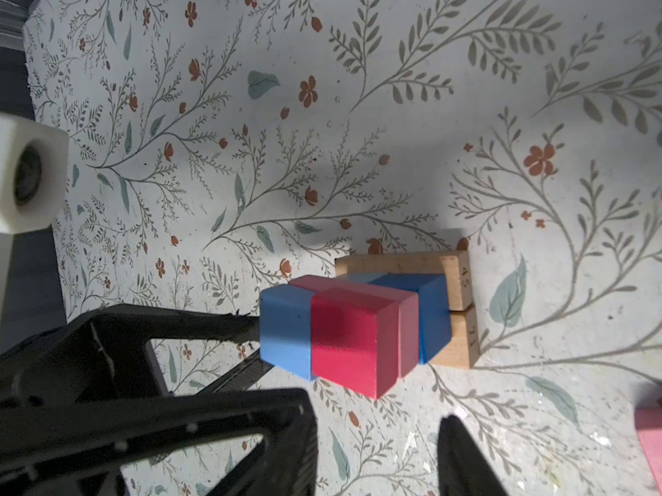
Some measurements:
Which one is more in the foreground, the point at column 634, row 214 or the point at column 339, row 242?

the point at column 634, row 214

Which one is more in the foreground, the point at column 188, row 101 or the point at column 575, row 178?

the point at column 575, row 178

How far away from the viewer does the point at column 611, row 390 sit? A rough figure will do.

6in

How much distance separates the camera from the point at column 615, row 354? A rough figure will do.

5in

